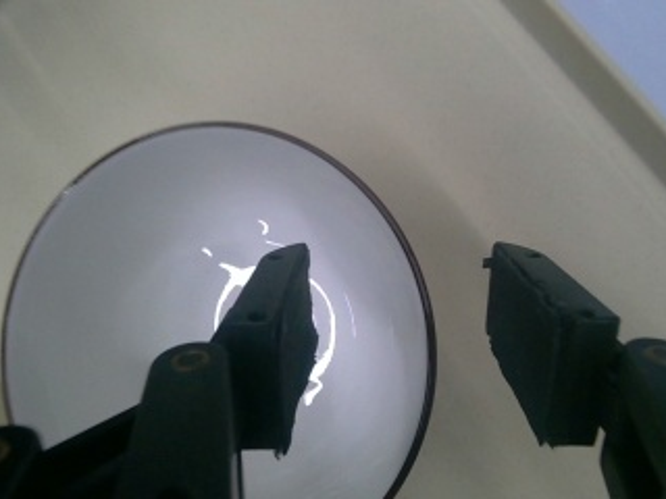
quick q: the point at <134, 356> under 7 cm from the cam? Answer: No
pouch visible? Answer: No
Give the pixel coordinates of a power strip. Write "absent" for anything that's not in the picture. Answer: absent
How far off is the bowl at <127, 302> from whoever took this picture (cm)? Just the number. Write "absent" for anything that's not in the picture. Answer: 16.0
